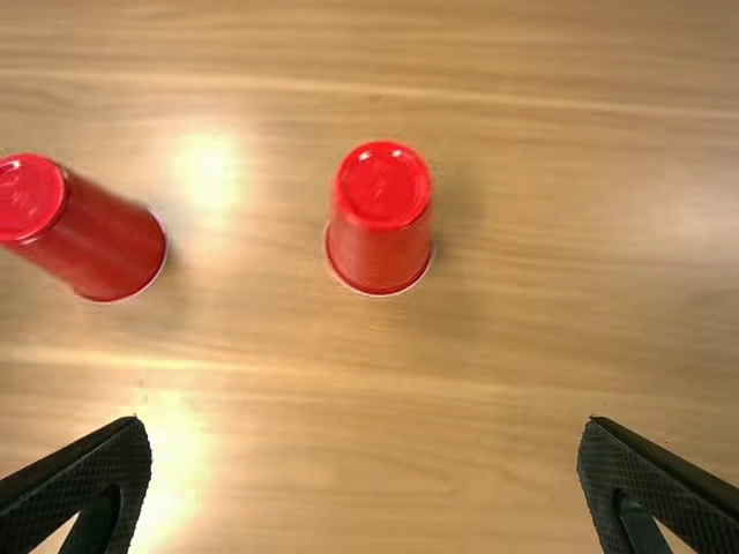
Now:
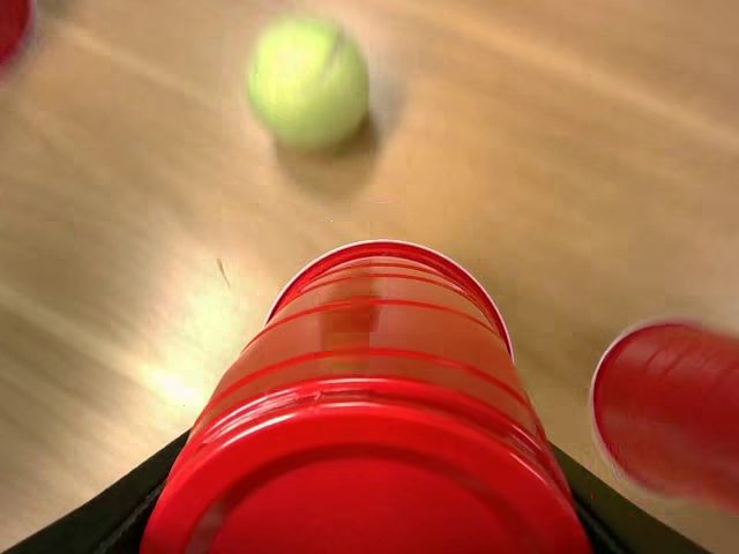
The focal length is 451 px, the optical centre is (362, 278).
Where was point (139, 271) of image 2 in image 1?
[21, 293]
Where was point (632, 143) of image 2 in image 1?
[303, 110]
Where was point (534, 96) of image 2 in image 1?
[238, 104]
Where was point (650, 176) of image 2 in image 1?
[319, 123]
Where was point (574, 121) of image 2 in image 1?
[266, 109]
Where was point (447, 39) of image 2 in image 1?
[178, 91]
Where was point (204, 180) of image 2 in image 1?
hidden
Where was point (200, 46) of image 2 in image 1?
[23, 145]
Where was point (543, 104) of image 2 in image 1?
[245, 106]
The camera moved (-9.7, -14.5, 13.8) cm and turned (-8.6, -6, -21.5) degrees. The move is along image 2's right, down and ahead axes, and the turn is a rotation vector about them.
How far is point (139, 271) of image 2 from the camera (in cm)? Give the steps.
Match in image 1: (21, 293)
Lens distortion: small
With the camera's turn undone = (21, 293) rotated by (8.6, 6, 21.5) degrees = (111, 115)
Disparity in y = 115 - 271 = -156 px
Pixels from centre = 115 - 278 = -163 px
Depth = (focal length · move down - pixels from centre · move ahead) / disparity = (451 · (-14.5) - (-163) · 13.8) / (-156) = (-6539.5 - (-2249.4)) / (-156) = -4290.1 / (-156) = 27.5 cm
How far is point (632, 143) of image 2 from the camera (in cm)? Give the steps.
Match in image 1: (303, 110)
Lens distortion: small
With the camera's turn undone = (303, 110) rotated by (8.6, 6, 21.5) degrees = (430, 27)
Disparity in x = 430 - 632 = -202 px
Pixels from centre = 430 - 362 = 68 px
Depth = (focal length · move right - pixels from centre · move ahead) / disparity = (451 · (-9.7) - 68 · 13.8) / (-202) = (-4374.7 - 938.4) / (-202) = -5313.1 / (-202) = 26.3 cm
